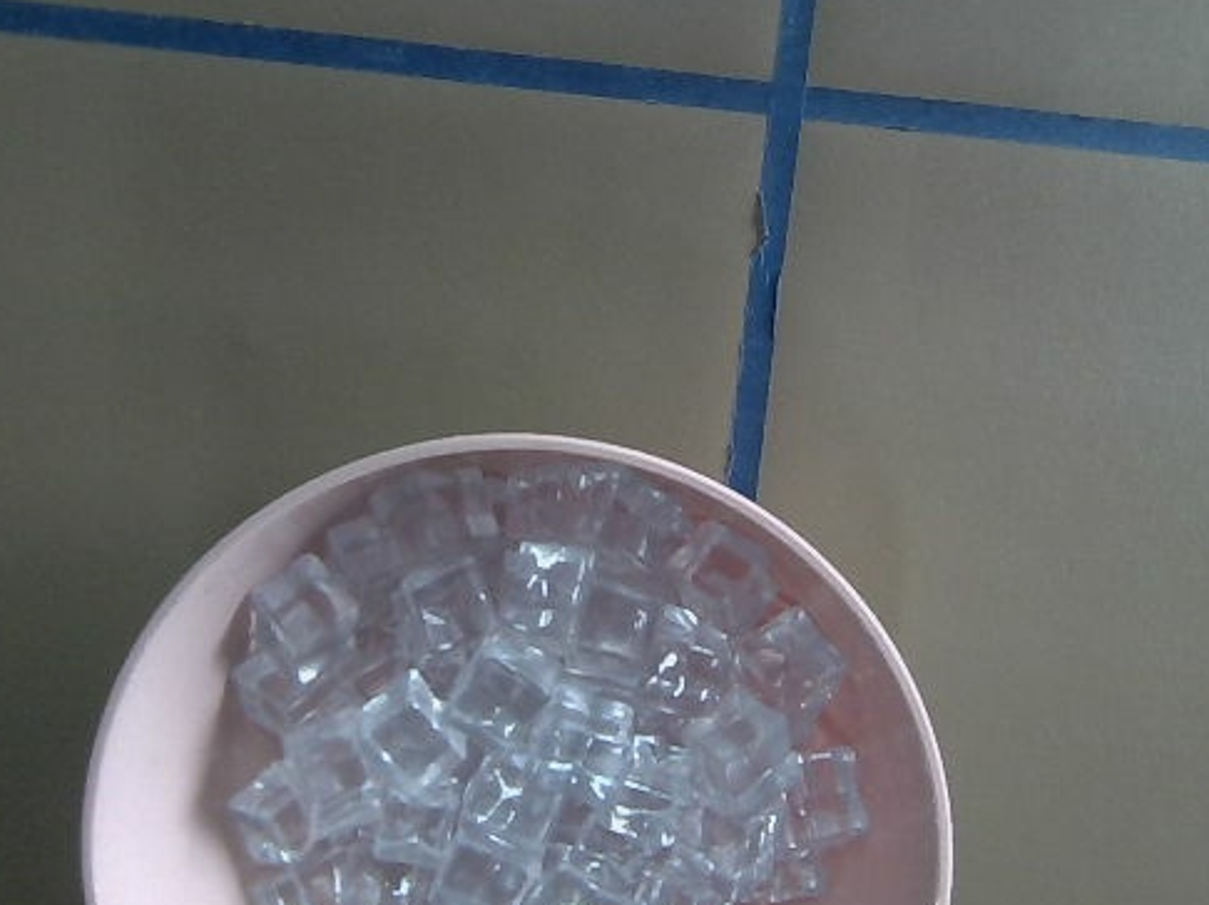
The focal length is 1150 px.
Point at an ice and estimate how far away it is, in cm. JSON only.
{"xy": [794, 670], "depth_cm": 30.3}
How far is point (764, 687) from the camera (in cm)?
30.4
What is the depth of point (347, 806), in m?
0.304
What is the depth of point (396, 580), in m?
0.300
